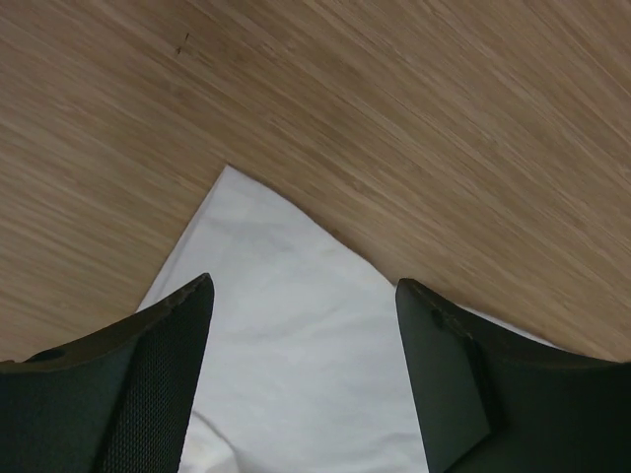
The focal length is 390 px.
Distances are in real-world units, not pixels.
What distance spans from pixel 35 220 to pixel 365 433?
26.6 centimetres

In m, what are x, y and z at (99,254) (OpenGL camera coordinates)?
(-0.127, -0.009, -0.225)

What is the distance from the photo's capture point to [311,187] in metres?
0.234

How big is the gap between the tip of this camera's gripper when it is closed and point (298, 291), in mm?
104

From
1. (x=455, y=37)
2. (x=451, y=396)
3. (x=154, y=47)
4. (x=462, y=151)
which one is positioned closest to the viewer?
(x=451, y=396)

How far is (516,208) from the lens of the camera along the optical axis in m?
0.261

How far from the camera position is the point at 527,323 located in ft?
0.958

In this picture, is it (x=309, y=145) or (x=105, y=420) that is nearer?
(x=105, y=420)

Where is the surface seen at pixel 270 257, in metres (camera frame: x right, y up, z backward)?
(-0.029, -0.012, -0.242)

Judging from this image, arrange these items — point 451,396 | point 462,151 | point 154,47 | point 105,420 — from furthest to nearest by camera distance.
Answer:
1. point 462,151
2. point 154,47
3. point 451,396
4. point 105,420

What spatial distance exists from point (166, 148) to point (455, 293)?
210 mm

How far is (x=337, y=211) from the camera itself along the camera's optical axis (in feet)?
0.791

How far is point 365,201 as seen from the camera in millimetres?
242

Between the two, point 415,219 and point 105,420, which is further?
point 415,219

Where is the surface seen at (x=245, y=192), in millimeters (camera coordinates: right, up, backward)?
(-41, 27, -227)

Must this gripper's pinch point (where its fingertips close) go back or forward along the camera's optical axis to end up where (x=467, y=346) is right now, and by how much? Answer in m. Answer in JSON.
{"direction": "back", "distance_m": 0.063}

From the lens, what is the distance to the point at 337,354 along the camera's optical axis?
0.272 m

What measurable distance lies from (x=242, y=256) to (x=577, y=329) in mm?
266

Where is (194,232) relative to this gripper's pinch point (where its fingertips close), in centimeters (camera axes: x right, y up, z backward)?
(-6.9, 2.2, -8.1)

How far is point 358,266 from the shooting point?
0.832 feet

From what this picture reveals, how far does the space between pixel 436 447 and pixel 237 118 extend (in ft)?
0.600

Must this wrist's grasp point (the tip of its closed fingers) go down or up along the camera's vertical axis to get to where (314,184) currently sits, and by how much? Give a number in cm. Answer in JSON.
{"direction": "up", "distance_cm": 5.1}

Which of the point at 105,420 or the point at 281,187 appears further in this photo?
the point at 281,187

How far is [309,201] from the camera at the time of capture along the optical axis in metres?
0.236

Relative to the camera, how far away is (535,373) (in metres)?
0.061

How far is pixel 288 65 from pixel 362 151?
64 mm

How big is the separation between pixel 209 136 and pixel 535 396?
0.200 metres
